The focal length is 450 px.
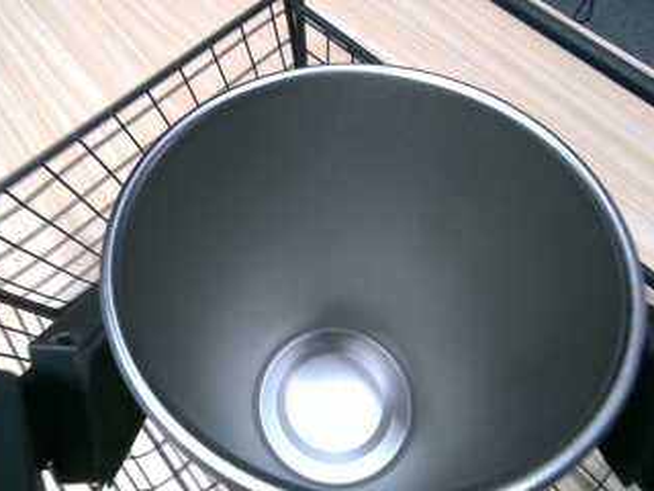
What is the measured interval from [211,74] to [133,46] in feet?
0.18

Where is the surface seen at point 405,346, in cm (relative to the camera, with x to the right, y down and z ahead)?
(2.0, 2.6, 11.6)

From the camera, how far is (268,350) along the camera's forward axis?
0.384ft

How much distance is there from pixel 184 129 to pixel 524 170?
60mm

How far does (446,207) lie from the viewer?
93mm

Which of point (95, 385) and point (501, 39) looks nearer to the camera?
point (95, 385)

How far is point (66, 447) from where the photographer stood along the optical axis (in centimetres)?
6.6

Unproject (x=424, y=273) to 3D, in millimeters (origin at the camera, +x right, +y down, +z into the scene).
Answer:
(22, 6, 102)

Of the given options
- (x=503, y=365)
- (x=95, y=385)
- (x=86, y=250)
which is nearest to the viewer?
(x=95, y=385)

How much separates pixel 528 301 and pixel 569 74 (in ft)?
0.65

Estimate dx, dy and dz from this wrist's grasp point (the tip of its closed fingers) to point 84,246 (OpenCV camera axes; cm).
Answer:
(-11.2, -0.6, 8.1)

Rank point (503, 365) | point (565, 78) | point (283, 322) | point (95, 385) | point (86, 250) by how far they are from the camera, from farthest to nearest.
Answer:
point (565, 78), point (86, 250), point (283, 322), point (503, 365), point (95, 385)

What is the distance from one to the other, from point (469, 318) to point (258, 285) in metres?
0.05

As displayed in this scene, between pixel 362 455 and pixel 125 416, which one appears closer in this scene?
pixel 125 416

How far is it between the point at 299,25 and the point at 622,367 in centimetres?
14.6

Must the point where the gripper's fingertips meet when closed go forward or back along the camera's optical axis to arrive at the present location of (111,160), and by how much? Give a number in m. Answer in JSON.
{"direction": "forward", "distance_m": 0.109}

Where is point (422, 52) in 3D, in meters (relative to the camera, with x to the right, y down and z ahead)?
(0.051, -0.104, 0.240)

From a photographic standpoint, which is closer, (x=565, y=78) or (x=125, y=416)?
(x=125, y=416)

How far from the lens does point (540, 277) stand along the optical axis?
83 mm

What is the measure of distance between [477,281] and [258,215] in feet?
0.16

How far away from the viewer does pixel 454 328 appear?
0.10 metres

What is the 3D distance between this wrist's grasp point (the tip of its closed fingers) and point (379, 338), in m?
0.02

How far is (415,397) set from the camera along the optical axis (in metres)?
0.11

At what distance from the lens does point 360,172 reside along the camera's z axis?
0.308ft

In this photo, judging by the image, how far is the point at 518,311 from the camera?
0.09 meters

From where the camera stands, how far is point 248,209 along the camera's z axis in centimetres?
9.1

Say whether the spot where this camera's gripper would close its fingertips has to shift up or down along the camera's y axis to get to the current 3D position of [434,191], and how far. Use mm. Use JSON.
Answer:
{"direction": "up", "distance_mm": 18}
